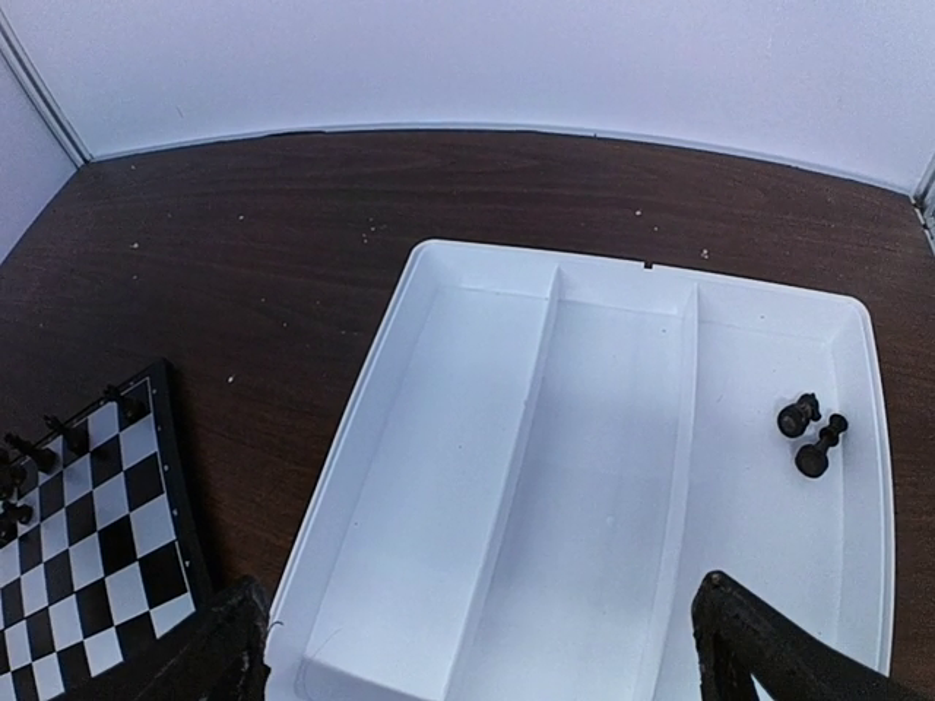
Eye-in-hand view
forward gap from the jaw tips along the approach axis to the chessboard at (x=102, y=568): 8.6 cm.
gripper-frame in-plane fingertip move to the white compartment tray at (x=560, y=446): Right 4.2 cm; down 6.0 cm.
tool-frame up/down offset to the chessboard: Down 12.7 cm.
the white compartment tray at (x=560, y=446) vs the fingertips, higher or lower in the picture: Higher.
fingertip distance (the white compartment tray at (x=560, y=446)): 16.3 cm.
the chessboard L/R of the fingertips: Left.
